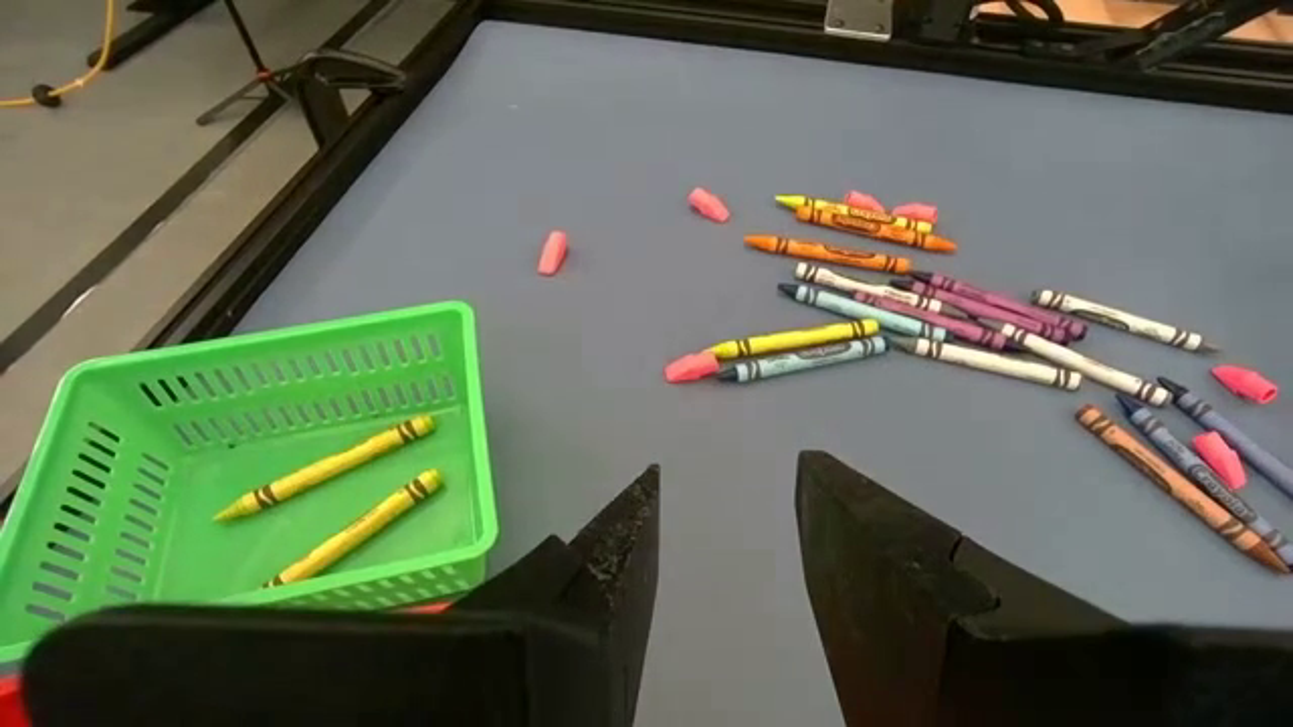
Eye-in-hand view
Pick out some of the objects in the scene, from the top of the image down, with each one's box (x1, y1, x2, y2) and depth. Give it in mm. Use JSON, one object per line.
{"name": "pink eraser", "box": [689, 188, 729, 222], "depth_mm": 388}
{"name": "pink eraser", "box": [891, 202, 937, 224], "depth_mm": 385}
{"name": "orange crayon", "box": [796, 206, 958, 252], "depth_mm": 380}
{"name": "pink eraser", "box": [537, 230, 568, 277], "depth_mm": 360}
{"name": "orange crayon", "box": [743, 234, 911, 275], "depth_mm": 368}
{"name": "purple crayon", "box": [891, 279, 1071, 343], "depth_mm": 340}
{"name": "blue crayon", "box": [778, 283, 948, 341], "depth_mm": 339}
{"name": "green plastic basket", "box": [0, 301, 497, 662], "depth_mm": 249}
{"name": "yellow crayon", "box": [707, 319, 879, 359], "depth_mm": 328}
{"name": "light blue crayon", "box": [715, 335, 887, 382], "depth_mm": 312}
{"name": "pink eraser", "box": [665, 351, 719, 384], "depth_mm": 313}
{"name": "pink eraser", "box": [1212, 366, 1279, 404], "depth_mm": 309}
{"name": "blue crayon", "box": [1158, 378, 1293, 497], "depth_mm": 306}
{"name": "blue crayon", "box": [1117, 394, 1293, 565], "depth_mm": 301}
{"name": "brown crayon", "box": [1077, 404, 1291, 574], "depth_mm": 298}
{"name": "yellow crayon", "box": [214, 414, 434, 521], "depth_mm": 272}
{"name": "pink eraser", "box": [1192, 432, 1247, 491], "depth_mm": 286}
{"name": "yellow crayon", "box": [265, 469, 440, 588], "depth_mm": 269}

